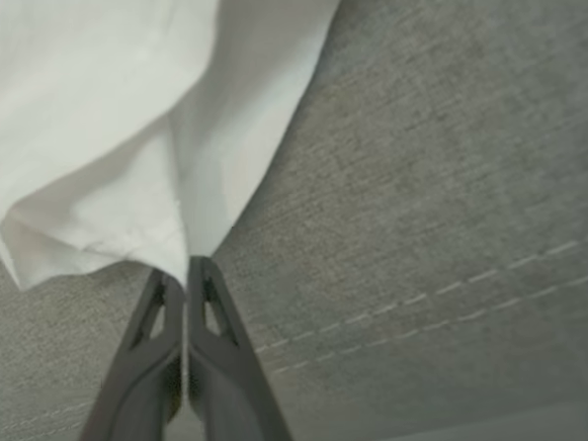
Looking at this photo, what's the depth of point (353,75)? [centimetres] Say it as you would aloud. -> Ten centimetres
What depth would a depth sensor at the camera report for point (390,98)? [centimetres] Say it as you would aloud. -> Ten centimetres
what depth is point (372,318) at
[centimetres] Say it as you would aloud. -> Eleven centimetres
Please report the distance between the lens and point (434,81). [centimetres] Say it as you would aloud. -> Nine centimetres
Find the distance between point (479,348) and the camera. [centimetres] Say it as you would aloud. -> Eleven centimetres
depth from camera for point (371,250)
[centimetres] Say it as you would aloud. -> Eleven centimetres
